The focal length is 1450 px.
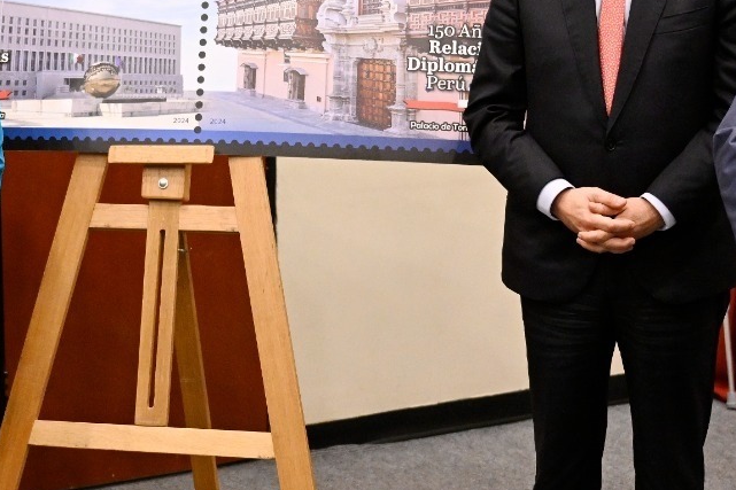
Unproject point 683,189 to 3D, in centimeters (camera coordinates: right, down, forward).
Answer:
(56, -10, 262)

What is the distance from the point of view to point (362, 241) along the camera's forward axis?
15.9 ft

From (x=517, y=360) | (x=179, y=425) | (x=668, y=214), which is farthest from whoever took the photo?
(x=517, y=360)

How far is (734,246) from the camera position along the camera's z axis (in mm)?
2727

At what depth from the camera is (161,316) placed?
3.07m

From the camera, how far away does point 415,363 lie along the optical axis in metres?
4.98

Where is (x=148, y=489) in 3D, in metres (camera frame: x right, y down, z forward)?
(-0.66, 0.74, 4.33)

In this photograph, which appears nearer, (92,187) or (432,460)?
(92,187)

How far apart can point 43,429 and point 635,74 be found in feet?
4.63

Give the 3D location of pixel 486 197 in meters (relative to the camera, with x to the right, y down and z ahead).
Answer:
(0.41, -0.16, 5.09)

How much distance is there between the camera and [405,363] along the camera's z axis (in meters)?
4.95

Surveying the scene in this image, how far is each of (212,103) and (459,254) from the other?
7.09 feet

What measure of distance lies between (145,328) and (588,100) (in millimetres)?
1056

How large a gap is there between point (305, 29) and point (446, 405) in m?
2.30

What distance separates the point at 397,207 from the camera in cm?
490

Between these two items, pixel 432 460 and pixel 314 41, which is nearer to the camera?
pixel 314 41

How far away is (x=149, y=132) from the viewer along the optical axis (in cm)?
301

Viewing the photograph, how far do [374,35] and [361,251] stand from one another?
1.88 metres

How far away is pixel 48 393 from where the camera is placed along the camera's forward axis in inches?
169

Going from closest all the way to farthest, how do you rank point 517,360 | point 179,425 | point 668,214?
point 668,214 < point 179,425 < point 517,360

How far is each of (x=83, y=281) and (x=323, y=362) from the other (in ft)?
2.93

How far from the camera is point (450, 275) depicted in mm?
5035
